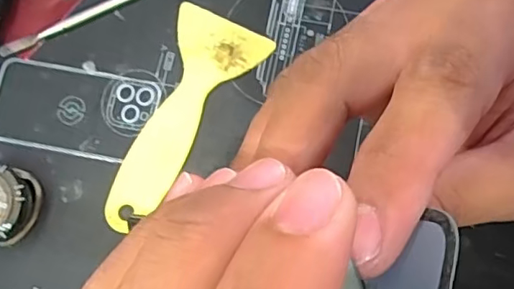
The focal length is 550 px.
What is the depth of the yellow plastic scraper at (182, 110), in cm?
29.0
